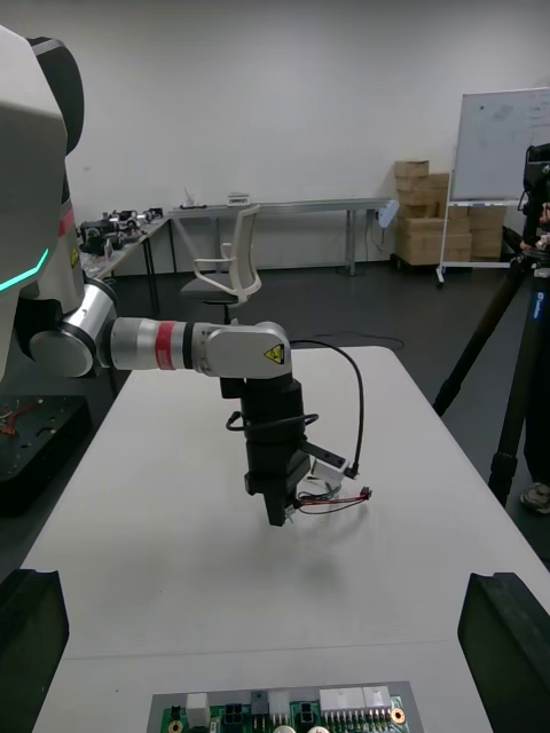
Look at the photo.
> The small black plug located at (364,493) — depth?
72 centimeters
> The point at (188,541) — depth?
68 centimeters
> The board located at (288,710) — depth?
31 centimeters
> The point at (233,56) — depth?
444 centimeters
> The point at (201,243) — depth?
515 centimeters
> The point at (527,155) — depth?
104 centimeters
